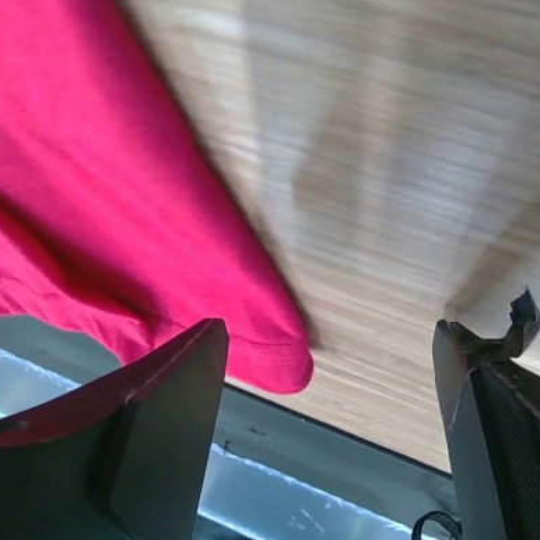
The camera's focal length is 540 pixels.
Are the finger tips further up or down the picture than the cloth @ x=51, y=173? down
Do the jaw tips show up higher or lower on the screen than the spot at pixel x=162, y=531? higher
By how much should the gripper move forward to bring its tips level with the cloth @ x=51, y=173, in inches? 1.7 in
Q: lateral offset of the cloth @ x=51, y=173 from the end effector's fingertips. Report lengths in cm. 8.3 cm to the left
